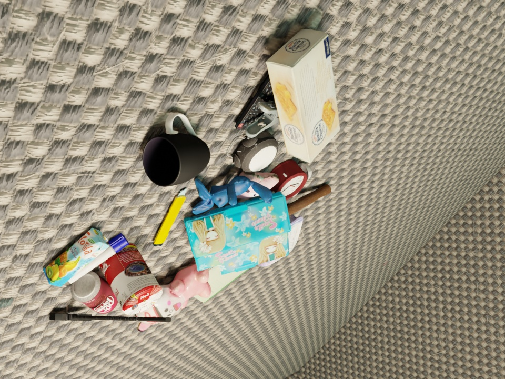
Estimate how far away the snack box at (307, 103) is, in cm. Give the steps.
Opposite edges: (295, 34), (311, 161)
Actual span parallel to the image plane ≈ 22.4 cm
Span in the image = √((311 - 295)² + (161 - 34)²) = 128 px
Focal length ≈ 480 px
Depth = focal length × actual span / span in the image = 480 × 22.4 / 128 = 84.0 cm
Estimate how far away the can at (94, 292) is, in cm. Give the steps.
Opposite edges: (78, 279), (110, 311)
Actual span parallel to the image plane ≈ 9.4 cm
Span in the image = √((110 - 78)² + (311 - 279)²) = 45 px
Depth = focal length × actual span / span in the image = 480 × 9.4 / 45 = 100.3 cm
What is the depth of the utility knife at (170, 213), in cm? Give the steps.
Opposite edges: (185, 187), (156, 245)
Actual span parallel to the image plane ≈ 13.3 cm
Span in the image = √((185 - 156)² + (245 - 187)²) = 65 px
Depth = focal length × actual span / span in the image = 480 × 13.3 / 65 = 98.2 cm
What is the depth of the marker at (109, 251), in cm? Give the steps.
Opposite edges: (68, 281), (126, 239)
Actual span parallel to the image plane ≈ 14.1 cm
Span in the image = √((126 - 68)² + (281 - 239)²) = 72 px
Depth = focal length × actual span / span in the image = 480 × 14.1 / 72 = 94.0 cm
